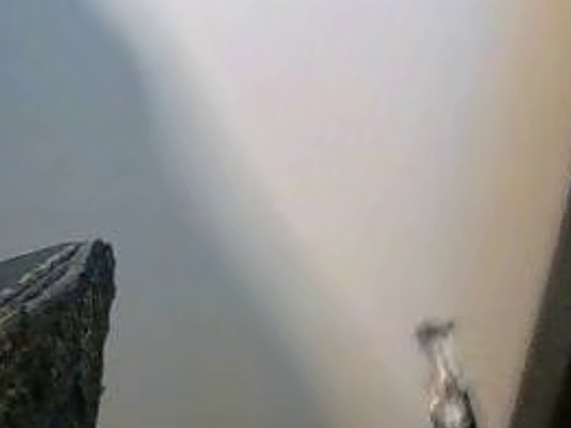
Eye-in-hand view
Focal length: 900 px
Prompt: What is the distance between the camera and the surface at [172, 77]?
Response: Somewhere near 42 centimeters.

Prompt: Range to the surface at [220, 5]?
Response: Somewhere near 40 centimeters.

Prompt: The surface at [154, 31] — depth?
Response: The depth is 41 centimeters.

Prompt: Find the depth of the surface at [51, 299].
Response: It's 9 centimeters away.

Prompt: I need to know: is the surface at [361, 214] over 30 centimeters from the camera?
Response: yes

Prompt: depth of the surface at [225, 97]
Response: About 43 centimeters from the camera.

